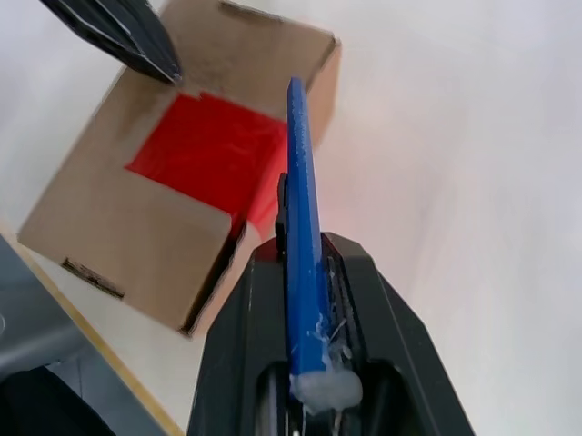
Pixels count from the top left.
[request] What is the distance between the camera and the spot at (293, 244)? Give it in centimeters.
[reply] 7.0 cm
[request] Does the camera see the spot at (188, 62) from a shorter distance than the spot at (315, 304)? True or false?
[reply] false
[request] the camera and the blue cutter at pixel (304, 245) more than 10 cm apart? True or false?
[reply] false
[request] Is the spot at (326, 244) nearer than 14 cm to the camera or not? True or false?
[reply] true
[request] Tell me how far into the scene the spot at (30, 366) sits, measured from the camera. Give it in centimeters.
[reply] 38.6 cm
